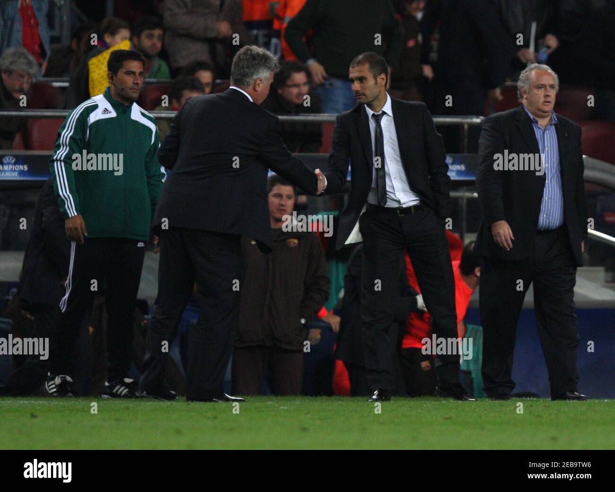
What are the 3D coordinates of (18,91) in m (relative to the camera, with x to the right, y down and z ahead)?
(-2.51, -1.34, 11.08)

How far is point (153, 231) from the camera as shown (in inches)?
294

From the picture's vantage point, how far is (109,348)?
26.1 ft

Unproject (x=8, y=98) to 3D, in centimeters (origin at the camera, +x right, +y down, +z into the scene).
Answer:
(-260, -128, 1108)

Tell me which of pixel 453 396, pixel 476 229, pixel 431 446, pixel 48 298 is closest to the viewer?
pixel 431 446

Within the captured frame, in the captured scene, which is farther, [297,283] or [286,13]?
[286,13]

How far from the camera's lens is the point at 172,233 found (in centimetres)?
730

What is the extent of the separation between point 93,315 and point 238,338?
1.16 meters

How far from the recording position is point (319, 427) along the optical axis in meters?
6.06

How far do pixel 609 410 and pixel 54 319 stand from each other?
13.8 ft

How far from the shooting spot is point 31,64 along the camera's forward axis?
1112 centimetres

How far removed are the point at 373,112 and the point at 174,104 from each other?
2990 millimetres

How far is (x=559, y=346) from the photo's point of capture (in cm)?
799

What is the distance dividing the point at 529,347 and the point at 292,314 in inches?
98.4

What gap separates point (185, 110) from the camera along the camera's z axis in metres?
7.37

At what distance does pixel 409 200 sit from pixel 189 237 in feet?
4.52

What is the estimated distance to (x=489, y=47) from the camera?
1133cm

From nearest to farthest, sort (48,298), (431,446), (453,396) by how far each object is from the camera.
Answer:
(431,446)
(453,396)
(48,298)

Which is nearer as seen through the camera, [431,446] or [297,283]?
[431,446]

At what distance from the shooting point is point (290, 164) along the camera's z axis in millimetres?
7449

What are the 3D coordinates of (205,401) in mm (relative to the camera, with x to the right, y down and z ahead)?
(-582, 891, 7273)

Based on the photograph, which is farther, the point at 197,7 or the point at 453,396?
the point at 197,7

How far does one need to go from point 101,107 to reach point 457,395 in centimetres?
284
